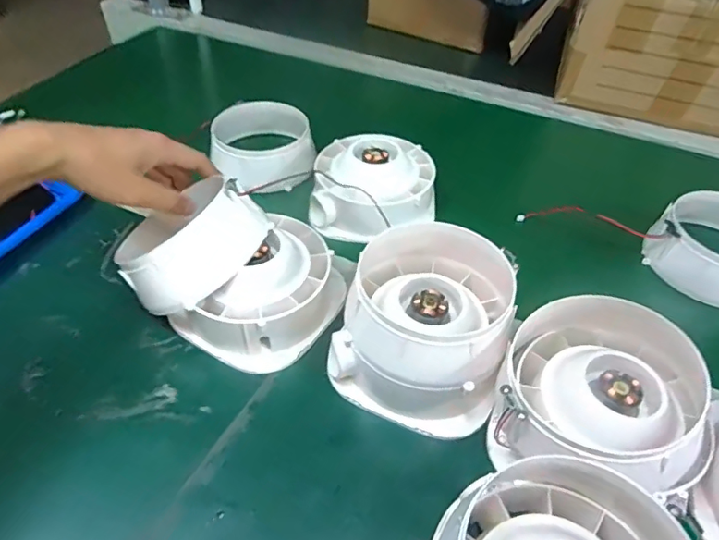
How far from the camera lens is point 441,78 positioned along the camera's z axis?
77.2 cm

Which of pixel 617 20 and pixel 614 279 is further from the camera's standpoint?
pixel 614 279

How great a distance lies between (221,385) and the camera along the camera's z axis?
0.407 metres

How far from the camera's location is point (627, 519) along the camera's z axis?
0.282 metres

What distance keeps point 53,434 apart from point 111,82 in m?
0.745

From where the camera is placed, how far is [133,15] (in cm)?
95.3

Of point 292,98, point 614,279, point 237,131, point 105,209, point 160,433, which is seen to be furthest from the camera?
point 292,98

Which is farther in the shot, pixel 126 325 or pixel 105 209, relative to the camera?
pixel 105 209

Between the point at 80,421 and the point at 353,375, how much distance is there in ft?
0.670

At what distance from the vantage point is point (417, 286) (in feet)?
1.312

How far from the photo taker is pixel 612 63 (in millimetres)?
670

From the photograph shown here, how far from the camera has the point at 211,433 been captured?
38.1 cm

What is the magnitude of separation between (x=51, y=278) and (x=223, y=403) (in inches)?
8.70

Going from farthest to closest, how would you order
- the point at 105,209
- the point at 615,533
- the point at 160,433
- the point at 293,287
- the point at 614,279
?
the point at 614,279 → the point at 105,209 → the point at 293,287 → the point at 160,433 → the point at 615,533

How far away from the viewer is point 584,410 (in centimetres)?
34.2

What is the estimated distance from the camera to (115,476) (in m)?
0.352

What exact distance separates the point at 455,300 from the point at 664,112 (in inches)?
19.87

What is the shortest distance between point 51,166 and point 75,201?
19.4 cm

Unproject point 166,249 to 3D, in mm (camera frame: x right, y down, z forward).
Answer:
(-146, -16, 391)

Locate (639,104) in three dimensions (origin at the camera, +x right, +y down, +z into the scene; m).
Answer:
(0.376, -0.223, 0.692)

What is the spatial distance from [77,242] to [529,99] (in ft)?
2.040

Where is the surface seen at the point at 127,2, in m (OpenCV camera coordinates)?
(-0.428, -0.495, 0.953)

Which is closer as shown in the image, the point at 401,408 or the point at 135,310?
the point at 401,408
